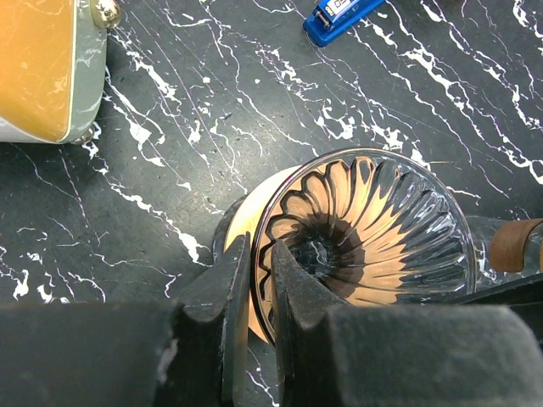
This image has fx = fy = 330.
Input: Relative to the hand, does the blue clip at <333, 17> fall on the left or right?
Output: Right.
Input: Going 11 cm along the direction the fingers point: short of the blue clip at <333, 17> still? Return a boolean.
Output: True
